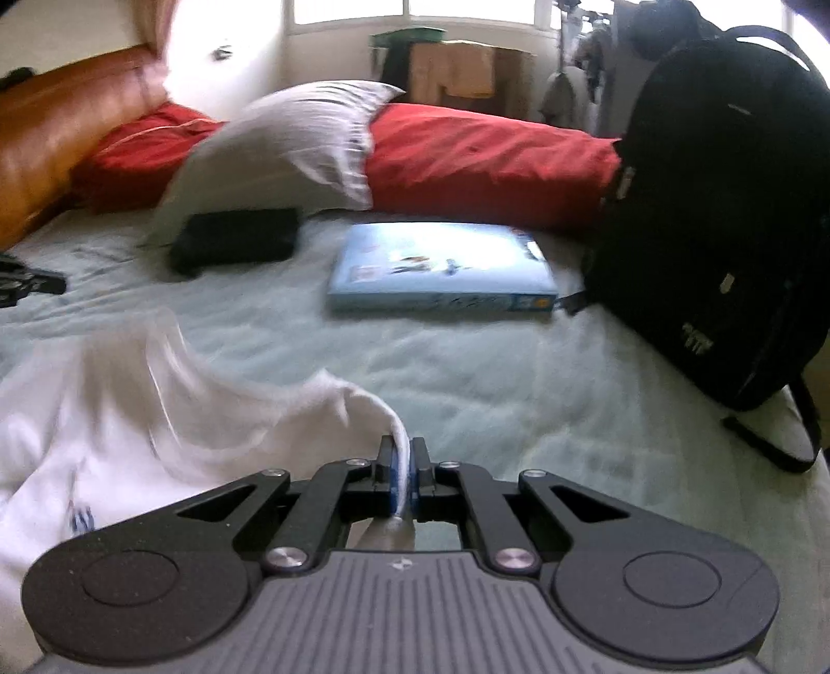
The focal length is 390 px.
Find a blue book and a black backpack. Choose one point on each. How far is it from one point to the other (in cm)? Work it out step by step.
Blue book: pixel (390, 265), depth ≈ 45.8 cm
Black backpack: pixel (710, 256), depth ≈ 30.5 cm
Gap across the image ≈ 34.4 cm
Depth gap = 45.8 − 30.5 = 15.3 cm
Distance = √(gap across the image² + depth gap²) = √(34.4² + 15.3²) = 37.6 cm
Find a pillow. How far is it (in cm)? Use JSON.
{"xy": [130, 167], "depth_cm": 71.3}
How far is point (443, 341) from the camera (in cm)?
38.5
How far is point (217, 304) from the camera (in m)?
0.445
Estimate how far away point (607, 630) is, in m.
0.036
